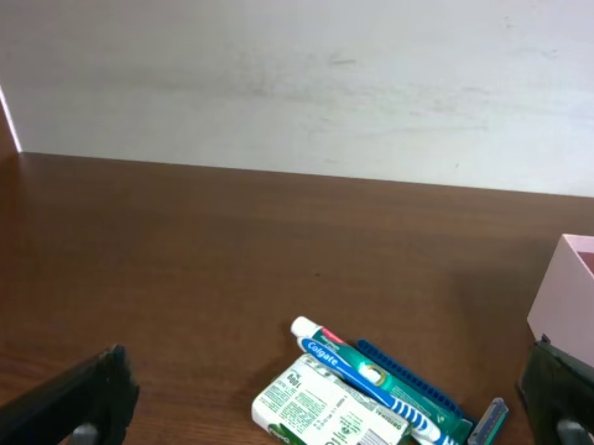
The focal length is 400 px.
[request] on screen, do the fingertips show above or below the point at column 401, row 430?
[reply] Above.
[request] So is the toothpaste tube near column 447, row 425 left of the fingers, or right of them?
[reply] Right.
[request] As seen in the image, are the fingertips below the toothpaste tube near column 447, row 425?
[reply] No.
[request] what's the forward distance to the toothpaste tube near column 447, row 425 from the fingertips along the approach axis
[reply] 103 millimeters.
